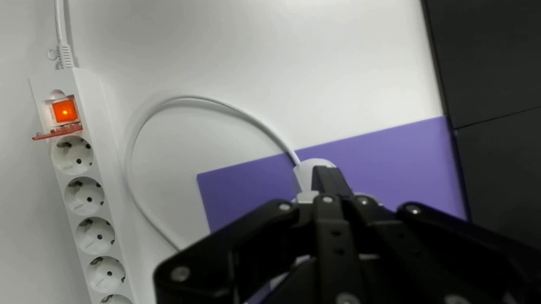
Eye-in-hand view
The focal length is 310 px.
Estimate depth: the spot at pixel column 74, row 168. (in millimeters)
Roughly 323 mm

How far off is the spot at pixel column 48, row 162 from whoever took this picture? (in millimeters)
Roughly 347 mm

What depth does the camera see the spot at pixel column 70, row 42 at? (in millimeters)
Roughly 336 mm

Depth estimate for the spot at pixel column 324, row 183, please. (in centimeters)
Roughly 14.5 cm

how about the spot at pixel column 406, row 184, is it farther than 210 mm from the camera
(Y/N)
Y

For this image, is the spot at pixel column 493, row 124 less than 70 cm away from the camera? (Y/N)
Y

